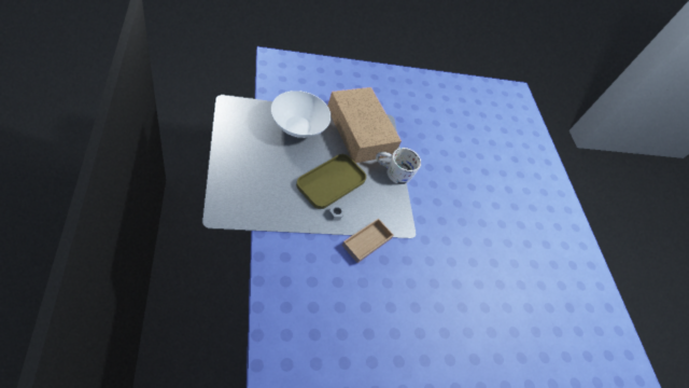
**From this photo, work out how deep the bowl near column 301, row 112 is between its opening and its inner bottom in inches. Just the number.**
2.1

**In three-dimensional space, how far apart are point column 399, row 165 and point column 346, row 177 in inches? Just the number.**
6.4

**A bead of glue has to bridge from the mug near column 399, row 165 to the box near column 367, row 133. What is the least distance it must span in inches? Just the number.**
0.4

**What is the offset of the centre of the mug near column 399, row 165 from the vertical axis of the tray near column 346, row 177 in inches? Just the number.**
7.6

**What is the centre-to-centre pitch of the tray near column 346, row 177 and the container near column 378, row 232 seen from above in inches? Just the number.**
7.2

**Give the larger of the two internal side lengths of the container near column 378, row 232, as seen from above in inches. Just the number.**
4.3

